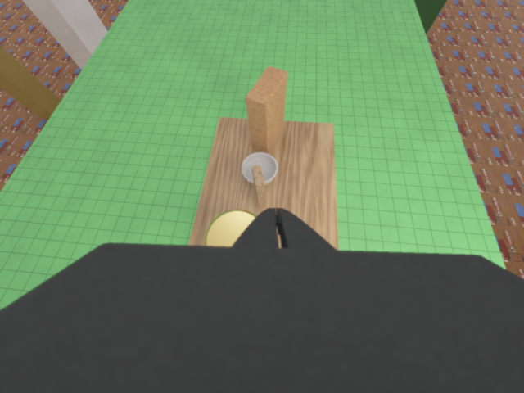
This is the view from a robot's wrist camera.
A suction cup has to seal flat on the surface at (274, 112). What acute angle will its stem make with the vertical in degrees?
90
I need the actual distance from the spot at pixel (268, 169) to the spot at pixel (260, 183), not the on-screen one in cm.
11
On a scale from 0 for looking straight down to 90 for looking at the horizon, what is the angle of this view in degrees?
24
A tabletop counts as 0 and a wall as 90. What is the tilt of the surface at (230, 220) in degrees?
0
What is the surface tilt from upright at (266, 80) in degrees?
90
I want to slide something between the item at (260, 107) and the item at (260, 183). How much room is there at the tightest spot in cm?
8
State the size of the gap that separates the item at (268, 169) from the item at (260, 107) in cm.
1
